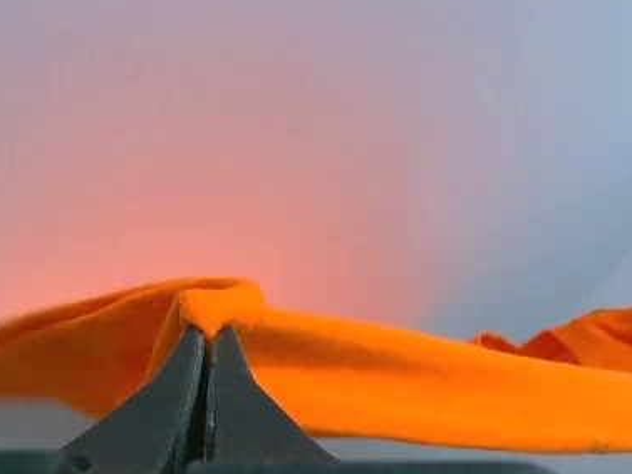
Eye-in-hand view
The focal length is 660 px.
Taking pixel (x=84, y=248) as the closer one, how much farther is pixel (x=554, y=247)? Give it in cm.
35.5 cm
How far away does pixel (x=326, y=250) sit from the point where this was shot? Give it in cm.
55.9 cm
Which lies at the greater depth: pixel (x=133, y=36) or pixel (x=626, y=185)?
Pixel (x=626, y=185)
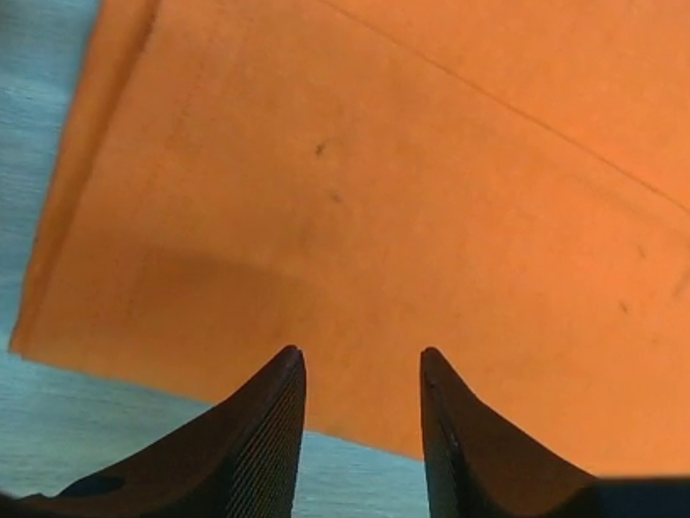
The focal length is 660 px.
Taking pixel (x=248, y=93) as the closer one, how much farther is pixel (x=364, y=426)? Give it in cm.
3.1 cm
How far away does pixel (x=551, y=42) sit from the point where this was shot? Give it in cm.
18.8 cm
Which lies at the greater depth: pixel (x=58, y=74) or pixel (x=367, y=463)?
Pixel (x=367, y=463)
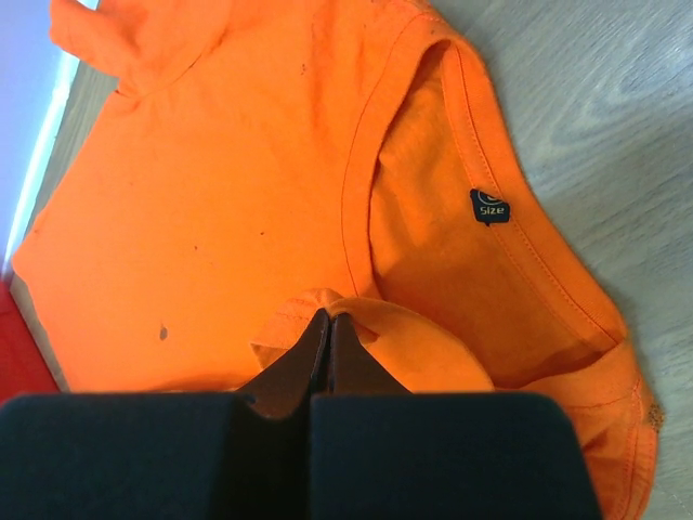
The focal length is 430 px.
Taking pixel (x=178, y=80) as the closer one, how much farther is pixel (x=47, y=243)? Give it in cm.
19.9 cm
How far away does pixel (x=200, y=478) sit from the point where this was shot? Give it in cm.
3.1 cm
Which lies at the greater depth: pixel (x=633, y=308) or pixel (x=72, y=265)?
Pixel (x=72, y=265)
